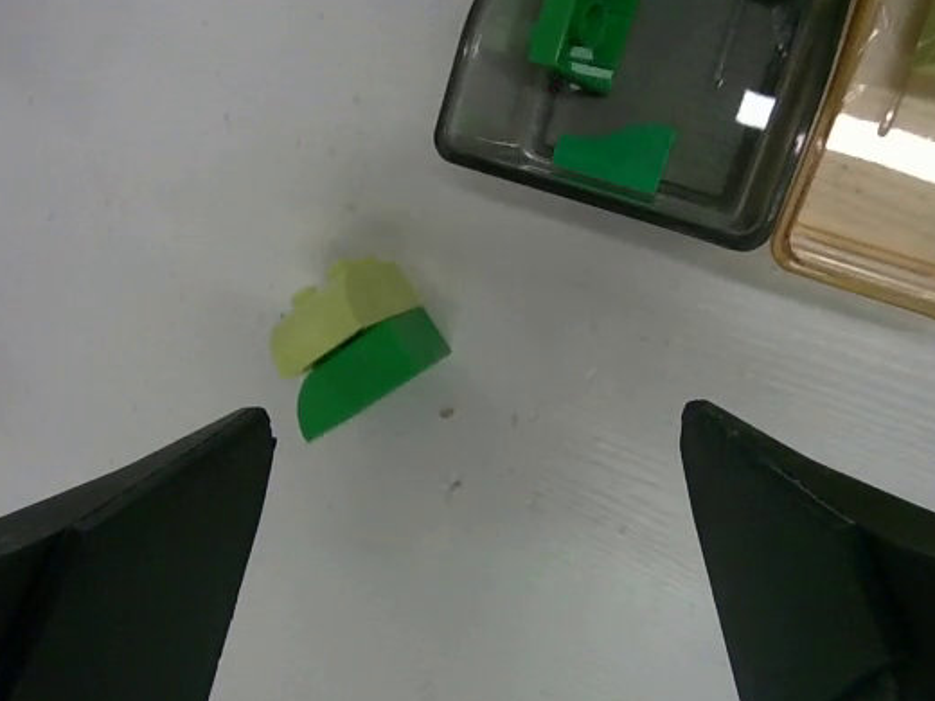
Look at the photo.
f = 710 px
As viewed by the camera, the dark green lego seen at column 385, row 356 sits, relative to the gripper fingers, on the left.
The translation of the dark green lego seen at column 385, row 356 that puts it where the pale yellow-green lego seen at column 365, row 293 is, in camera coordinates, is 0.6cm left, 1.9cm up and 0.1cm back.
